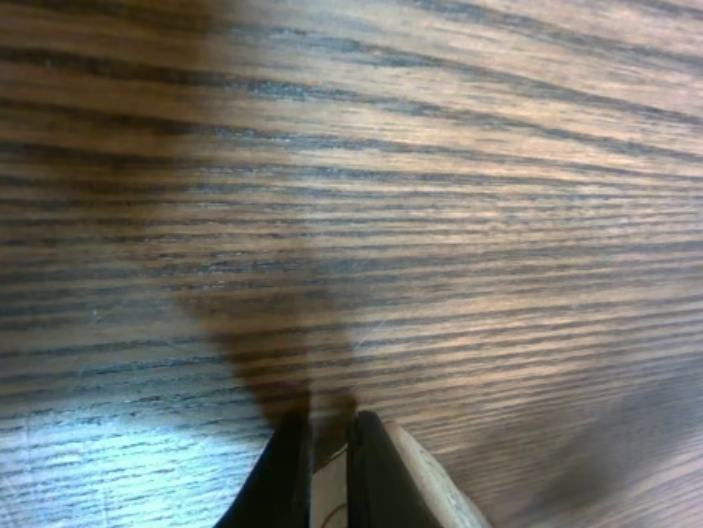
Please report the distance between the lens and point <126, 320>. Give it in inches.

It's 3 in away.

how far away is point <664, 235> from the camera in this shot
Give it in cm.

Approximately 11 cm.

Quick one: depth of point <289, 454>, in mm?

Close to 76 mm.

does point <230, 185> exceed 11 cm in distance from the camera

No

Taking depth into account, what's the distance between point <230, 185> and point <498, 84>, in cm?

Just about 4 cm.

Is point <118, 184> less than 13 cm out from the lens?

Yes

